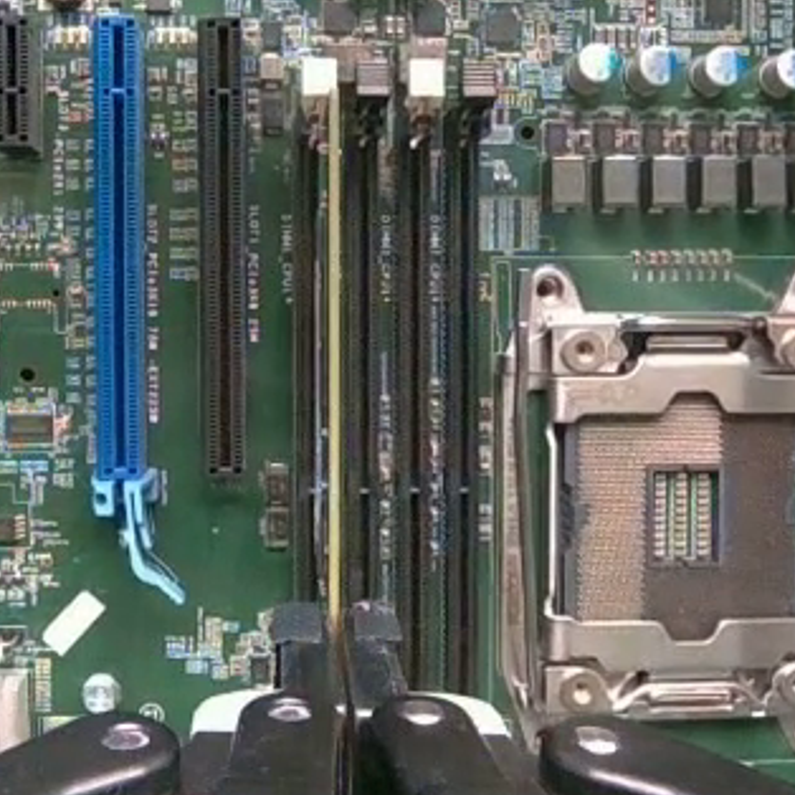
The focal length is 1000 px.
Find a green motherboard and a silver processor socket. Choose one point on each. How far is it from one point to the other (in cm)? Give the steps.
Green motherboard: at (31, 330), depth ≈ 20.3 cm
Silver processor socket: at (682, 515), depth ≈ 20.7 cm
Offset across the image ≈ 14.0 cm
Depth offset = 20.7 − 20.3 = 0.4 cm
Total distance = √(offset across the image² + depth offset²) = √(14.0² + 0.4²) = 14.0 cm
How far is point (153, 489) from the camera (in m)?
0.201
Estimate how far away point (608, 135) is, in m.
0.207
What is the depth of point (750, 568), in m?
0.207
